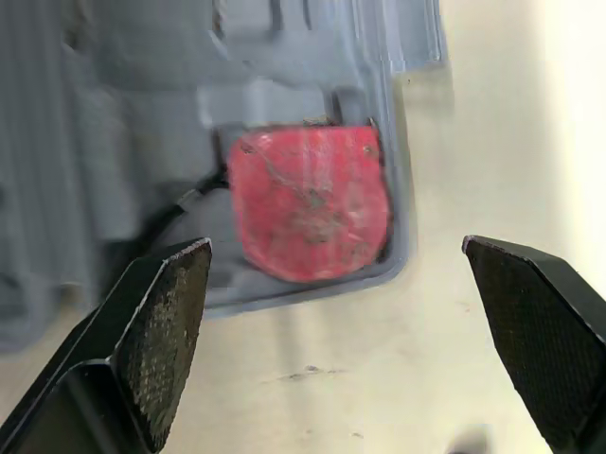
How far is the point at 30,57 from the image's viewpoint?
0.114 m

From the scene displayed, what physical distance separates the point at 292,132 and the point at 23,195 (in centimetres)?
9.0

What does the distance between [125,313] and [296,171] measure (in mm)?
87

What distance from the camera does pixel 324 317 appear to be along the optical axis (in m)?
0.156

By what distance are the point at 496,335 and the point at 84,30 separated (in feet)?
0.518

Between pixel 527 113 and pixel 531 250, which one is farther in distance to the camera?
pixel 527 113

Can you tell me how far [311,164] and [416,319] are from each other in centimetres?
8.2

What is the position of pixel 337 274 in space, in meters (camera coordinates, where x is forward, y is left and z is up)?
(0.138, -0.013, -0.017)

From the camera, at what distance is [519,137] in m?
0.170

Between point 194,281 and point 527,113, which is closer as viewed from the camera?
point 194,281

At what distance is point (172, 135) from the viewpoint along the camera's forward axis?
0.441 feet

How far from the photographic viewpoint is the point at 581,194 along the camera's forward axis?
0.576 feet

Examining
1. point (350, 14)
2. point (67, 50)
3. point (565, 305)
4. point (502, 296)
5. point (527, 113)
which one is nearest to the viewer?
point (565, 305)

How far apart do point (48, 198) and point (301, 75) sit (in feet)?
0.315

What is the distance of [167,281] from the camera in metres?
0.071

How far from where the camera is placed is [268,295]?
5.30 inches

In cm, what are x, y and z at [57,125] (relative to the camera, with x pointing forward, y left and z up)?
(11.3, 7.5, 3.2)

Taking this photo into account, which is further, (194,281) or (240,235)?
(240,235)

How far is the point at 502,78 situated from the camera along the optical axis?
0.549 ft

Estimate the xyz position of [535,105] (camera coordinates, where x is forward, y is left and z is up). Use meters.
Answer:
(0.171, -0.109, 0.058)

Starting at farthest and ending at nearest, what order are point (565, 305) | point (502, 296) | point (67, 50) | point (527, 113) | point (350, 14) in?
point (527, 113) > point (350, 14) > point (67, 50) > point (502, 296) > point (565, 305)

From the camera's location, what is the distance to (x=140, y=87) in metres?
0.132

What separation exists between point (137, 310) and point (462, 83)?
0.163 m
